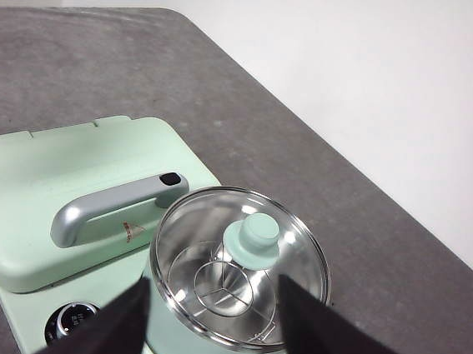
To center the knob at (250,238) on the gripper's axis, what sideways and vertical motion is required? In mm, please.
Move 28 millimetres right and 59 millimetres down.
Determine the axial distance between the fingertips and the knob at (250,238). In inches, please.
5.9 inches forward.
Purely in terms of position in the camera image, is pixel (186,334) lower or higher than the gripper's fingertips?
In the camera image, pixel (186,334) appears lower than the gripper's fingertips.
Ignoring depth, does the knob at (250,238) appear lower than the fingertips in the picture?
No.
